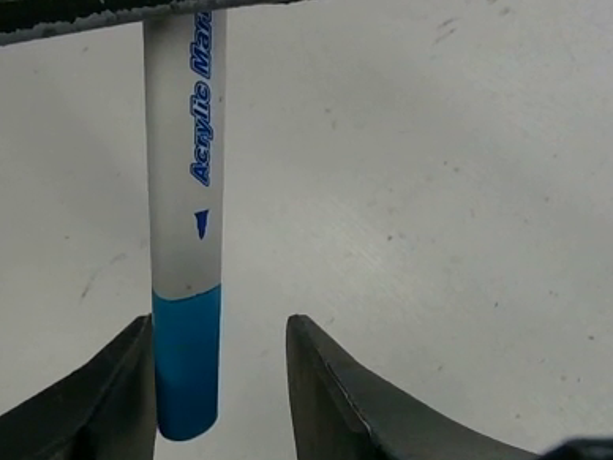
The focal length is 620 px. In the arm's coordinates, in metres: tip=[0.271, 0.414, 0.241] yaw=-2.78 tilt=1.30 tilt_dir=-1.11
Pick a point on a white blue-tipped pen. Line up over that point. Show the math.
White blue-tipped pen: at (185, 45)
Spot straight below the gripper: (221, 302)
Error right in the picture ≈ 0.021 m, ignoring height (the point only appears left of the landing spot because of the viewpoint)
Error up in the picture ≈ 0.016 m
Picture right, in the arm's axes = (cos(yaw), sin(yaw)) = (cos(-2.78), sin(-2.78)) = (-0.935, -0.354)
Picture up, in the arm's axes = (-sin(yaw), cos(yaw)) = (0.354, -0.935)
Move = error right × picture right + error up × picture up = 0.021 × (-0.935, -0.354) + 0.016 × (0.354, -0.935) = (-0.014, -0.022) m
New position = tip + move = (0.271, 0.414) + (-0.014, -0.022) = (0.257, 0.392) m
Length of the move = √((-0.014)² + (-0.022)²) = 0.026 m
Lined up before the move (within 0.02 m)? 0.026 ≥ 0.02, so no
